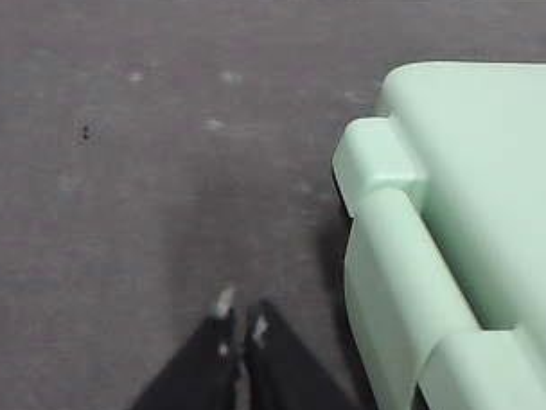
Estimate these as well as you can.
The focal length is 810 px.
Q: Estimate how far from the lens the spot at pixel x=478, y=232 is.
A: ~25.6 cm
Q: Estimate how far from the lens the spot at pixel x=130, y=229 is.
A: ~38.3 cm
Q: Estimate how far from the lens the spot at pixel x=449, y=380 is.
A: ~21.6 cm
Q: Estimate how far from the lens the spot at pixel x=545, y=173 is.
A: ~28.0 cm
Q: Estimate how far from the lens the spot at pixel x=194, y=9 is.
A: ~64.9 cm
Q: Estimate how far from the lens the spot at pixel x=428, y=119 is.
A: ~31.2 cm
